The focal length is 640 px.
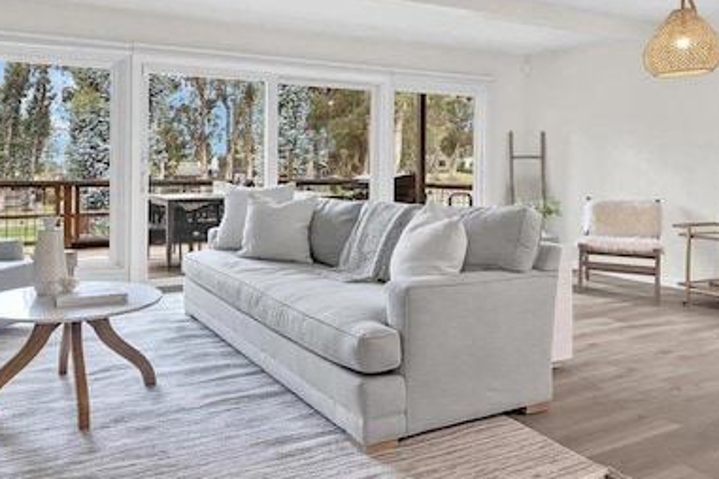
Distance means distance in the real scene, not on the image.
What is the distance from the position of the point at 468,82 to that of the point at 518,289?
446 cm

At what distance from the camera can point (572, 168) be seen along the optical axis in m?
6.82

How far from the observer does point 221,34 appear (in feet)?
17.3

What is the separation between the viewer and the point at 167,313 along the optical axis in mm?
4340

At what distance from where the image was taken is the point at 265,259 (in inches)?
153

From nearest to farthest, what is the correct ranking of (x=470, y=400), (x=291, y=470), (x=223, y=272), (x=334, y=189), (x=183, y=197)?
(x=291, y=470) < (x=470, y=400) < (x=223, y=272) < (x=183, y=197) < (x=334, y=189)

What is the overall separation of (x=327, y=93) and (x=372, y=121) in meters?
0.56

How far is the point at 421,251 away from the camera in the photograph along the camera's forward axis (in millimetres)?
2837

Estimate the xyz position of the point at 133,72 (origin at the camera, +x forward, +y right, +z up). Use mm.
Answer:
(4872, -1811, 1334)

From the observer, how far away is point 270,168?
5.70 metres

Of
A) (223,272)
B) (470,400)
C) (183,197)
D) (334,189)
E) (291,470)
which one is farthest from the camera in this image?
(334,189)

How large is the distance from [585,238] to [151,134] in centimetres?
379

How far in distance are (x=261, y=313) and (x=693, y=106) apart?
4525 millimetres

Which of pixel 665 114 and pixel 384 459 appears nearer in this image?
pixel 384 459

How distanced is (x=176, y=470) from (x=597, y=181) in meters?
5.48

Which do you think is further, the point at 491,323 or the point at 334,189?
the point at 334,189

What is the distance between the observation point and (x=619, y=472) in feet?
7.75

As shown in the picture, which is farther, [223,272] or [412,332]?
[223,272]

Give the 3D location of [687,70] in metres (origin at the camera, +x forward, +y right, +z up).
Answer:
(4.50, 2.23, 1.17)

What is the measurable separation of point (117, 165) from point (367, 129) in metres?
2.49

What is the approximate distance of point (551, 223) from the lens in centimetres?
712

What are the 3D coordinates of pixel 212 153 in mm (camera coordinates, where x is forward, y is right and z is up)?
(5462, -1296, 756)

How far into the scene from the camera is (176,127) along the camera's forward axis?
524cm
